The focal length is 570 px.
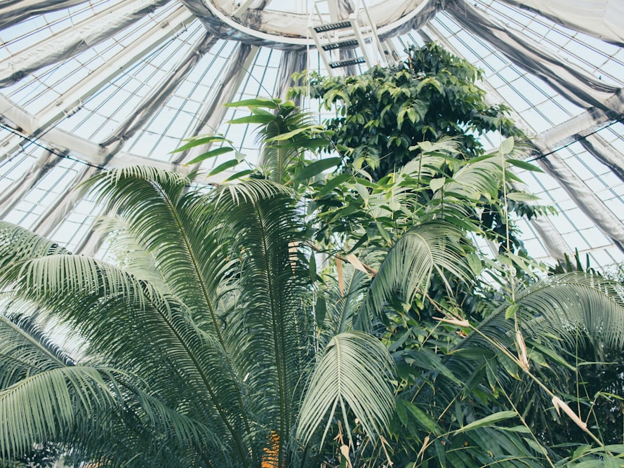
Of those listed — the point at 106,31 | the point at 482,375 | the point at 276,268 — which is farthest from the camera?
the point at 106,31

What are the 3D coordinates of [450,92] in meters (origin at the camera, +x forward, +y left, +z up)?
(6.51, -1.59, 1.62)

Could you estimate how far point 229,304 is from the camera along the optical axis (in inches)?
214

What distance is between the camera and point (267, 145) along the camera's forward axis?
3633 millimetres

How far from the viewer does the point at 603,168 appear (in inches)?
534

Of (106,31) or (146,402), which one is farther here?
(106,31)

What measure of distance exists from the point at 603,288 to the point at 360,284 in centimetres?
161

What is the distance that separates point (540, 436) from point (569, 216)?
1094cm

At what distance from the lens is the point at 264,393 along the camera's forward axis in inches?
169

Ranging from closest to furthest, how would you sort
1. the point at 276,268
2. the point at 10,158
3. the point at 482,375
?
1. the point at 482,375
2. the point at 276,268
3. the point at 10,158

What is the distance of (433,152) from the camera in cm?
362

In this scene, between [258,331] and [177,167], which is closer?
[258,331]

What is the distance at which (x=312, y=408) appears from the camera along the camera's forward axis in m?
2.49

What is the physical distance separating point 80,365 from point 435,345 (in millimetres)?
2274

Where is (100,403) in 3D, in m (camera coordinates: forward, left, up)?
(3.31, 1.23, -0.98)

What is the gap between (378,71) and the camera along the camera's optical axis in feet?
23.5

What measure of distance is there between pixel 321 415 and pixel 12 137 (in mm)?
11518

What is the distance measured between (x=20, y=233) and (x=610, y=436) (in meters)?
5.93

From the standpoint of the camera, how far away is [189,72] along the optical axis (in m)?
12.0

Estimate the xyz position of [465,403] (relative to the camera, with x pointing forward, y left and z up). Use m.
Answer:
(3.88, -1.04, -1.16)

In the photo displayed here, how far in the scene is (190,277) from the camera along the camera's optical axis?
4175 mm

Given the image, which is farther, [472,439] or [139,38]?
[139,38]

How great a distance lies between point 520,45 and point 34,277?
10.2 metres
